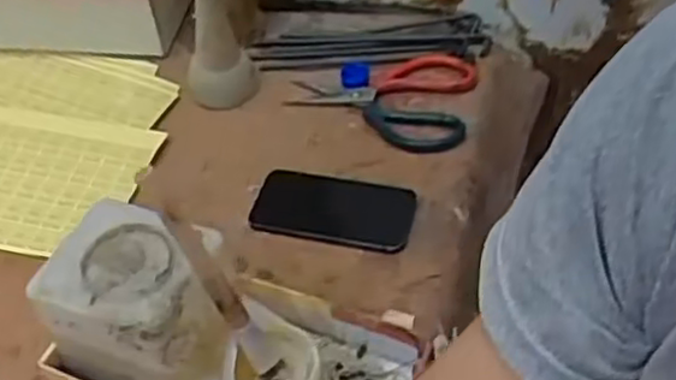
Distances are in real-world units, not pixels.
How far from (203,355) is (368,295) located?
6.35 inches

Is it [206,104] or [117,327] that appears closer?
[117,327]

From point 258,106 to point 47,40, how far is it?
0.844 feet

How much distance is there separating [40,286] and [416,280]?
307 millimetres

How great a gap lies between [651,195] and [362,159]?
0.551 metres

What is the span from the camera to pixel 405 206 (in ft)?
2.570

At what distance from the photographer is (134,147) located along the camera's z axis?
2.761ft

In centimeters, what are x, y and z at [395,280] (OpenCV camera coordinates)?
(4.9, 7.8, 71.8)

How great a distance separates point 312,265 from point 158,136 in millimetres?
230

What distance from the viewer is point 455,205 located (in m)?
0.785

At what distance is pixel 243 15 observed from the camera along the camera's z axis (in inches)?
39.56

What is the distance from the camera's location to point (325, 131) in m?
0.868

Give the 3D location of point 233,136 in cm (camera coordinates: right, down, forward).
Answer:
(-10.8, -5.5, 86.4)

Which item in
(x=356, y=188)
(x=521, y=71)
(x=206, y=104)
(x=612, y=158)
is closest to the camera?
(x=612, y=158)

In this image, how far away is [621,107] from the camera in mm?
301

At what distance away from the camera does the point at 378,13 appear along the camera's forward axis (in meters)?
1.002

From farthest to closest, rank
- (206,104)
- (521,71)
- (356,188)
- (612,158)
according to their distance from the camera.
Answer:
(521,71) → (206,104) → (356,188) → (612,158)

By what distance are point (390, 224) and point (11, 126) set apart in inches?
16.51

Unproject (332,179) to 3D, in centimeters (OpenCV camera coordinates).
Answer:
(-0.5, -1.0, 81.3)

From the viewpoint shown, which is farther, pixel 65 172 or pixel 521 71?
pixel 521 71

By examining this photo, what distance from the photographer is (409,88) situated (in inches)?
35.62

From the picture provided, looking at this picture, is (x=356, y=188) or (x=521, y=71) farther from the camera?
(x=521, y=71)

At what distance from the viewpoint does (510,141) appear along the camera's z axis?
935mm
